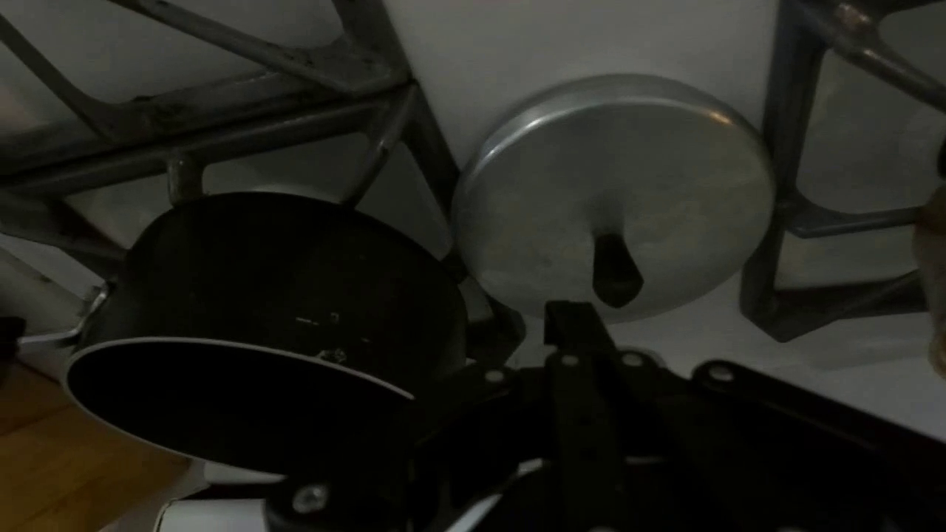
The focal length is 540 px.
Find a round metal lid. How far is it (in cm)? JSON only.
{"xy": [664, 171], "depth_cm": 23.9}
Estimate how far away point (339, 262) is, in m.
0.233
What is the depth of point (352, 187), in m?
0.258
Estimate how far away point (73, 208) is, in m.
0.340
